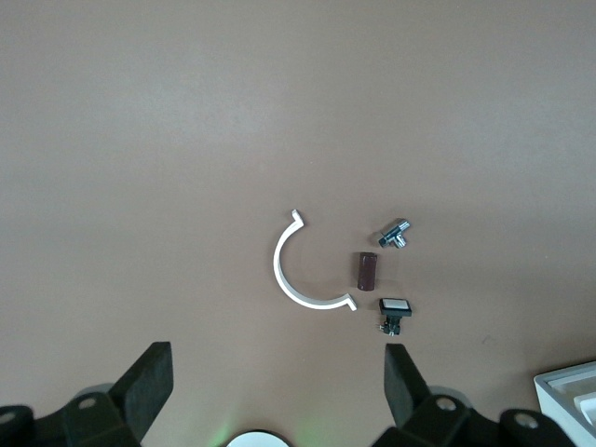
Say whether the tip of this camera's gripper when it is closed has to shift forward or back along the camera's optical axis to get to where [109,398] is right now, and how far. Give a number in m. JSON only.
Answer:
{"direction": "back", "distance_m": 0.049}

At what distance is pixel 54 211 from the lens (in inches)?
24.83

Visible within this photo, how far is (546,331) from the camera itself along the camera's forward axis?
632 millimetres

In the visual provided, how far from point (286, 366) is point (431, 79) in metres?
0.551

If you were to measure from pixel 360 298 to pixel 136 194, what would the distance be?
1.407ft

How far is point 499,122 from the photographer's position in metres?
0.568

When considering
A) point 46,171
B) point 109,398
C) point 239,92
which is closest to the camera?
point 109,398

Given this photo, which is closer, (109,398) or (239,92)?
(109,398)

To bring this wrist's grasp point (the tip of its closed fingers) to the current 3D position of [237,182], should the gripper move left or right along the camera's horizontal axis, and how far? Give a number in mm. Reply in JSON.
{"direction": "left", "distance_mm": 97}

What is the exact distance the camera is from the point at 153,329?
666 mm

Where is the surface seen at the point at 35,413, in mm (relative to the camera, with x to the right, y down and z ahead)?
(-527, 369, 713)

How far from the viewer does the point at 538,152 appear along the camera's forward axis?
57.4 cm

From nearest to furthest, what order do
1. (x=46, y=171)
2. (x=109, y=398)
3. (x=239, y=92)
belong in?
(x=109, y=398)
(x=239, y=92)
(x=46, y=171)

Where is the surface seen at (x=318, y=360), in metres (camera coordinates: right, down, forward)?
(0.033, 0.245, 0.662)

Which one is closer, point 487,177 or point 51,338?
point 487,177

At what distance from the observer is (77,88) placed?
587mm

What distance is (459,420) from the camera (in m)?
0.098

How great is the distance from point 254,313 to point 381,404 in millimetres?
295

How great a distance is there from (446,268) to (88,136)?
648mm

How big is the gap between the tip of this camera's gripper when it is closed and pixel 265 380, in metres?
0.561

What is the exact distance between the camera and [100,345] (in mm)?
678

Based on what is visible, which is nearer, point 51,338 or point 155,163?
point 155,163

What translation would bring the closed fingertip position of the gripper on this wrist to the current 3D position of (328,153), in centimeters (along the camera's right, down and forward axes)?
(5.5, -18.4, 42.5)

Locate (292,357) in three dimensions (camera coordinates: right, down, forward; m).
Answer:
(-0.015, 0.239, 0.663)

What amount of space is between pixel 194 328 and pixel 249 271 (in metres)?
0.153

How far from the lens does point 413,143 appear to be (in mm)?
580

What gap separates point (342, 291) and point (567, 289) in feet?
1.270
